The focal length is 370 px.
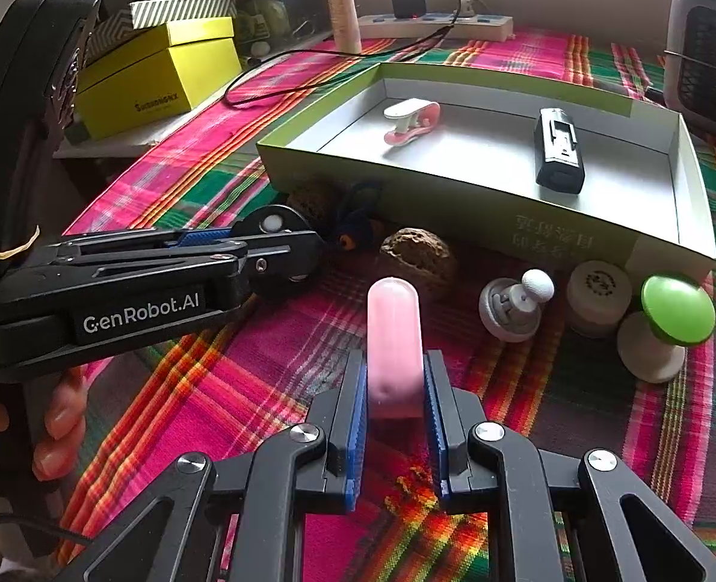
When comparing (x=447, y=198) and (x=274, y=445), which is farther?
(x=447, y=198)

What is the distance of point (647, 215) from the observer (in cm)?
15.3

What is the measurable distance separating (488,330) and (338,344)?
60mm

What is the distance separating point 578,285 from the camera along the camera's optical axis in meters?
0.123

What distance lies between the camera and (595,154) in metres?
0.192

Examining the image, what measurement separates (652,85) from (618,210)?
26.7 centimetres

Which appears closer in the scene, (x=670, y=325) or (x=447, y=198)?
(x=670, y=325)

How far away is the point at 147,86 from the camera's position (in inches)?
15.33

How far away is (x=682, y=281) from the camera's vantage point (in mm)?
98

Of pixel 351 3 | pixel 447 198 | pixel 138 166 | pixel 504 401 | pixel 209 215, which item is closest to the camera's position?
pixel 504 401

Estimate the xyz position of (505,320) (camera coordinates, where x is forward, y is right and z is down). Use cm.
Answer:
(12.5, 5.2, 1.1)

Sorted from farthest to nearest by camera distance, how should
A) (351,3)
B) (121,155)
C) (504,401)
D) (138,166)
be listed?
(121,155) → (351,3) → (138,166) → (504,401)

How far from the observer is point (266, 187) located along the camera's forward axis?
0.239 metres

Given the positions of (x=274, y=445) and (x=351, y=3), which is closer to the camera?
(x=274, y=445)

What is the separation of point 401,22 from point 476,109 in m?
0.306

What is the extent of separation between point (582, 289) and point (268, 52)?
63.6cm

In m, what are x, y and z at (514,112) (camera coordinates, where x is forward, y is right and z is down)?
(0.235, 0.115, -0.132)

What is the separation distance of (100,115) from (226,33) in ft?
0.815

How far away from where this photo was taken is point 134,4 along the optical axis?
27.8 centimetres

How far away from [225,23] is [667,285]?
1.966ft

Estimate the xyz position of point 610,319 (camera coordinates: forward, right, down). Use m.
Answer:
(0.115, 0.093, 0.012)

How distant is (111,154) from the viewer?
1.471ft

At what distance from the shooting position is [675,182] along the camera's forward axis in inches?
6.25
